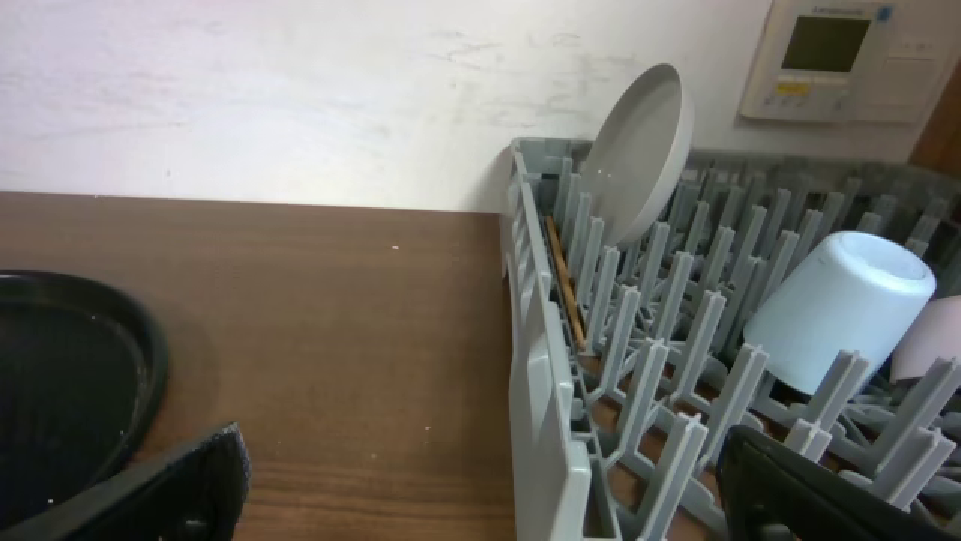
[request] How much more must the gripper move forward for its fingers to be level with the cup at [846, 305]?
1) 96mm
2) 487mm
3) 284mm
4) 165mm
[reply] 4) 165mm
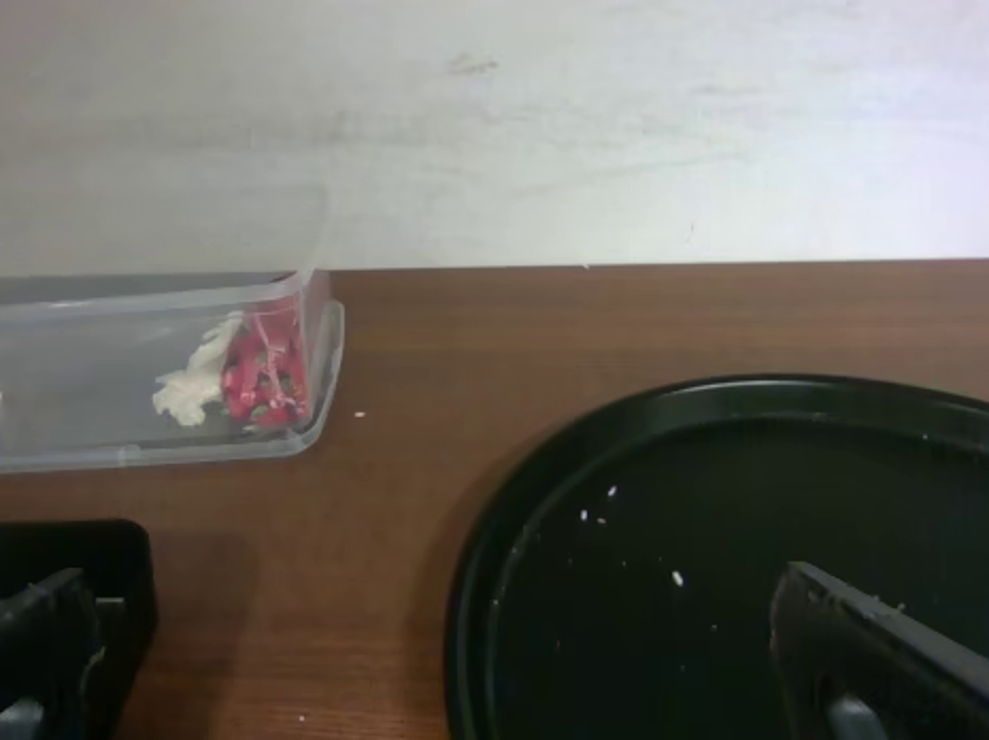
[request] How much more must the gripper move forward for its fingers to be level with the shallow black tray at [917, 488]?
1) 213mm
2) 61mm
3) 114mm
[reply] 1) 213mm
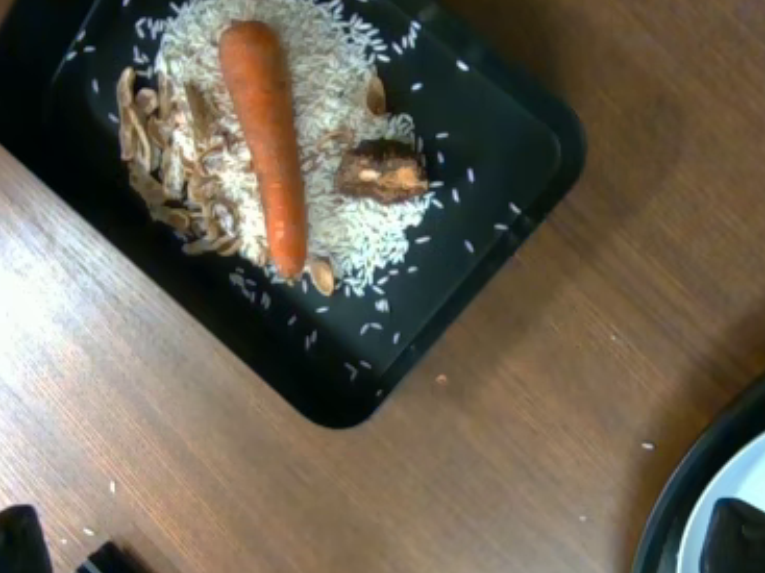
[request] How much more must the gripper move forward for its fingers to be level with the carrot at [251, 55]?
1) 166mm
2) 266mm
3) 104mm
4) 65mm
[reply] 2) 266mm
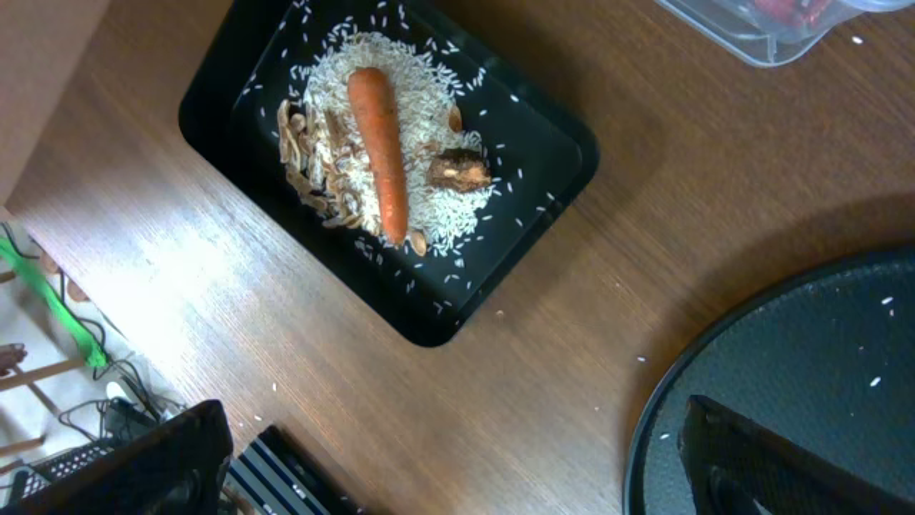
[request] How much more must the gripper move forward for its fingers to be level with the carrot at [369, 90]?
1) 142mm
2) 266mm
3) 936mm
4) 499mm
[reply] 2) 266mm
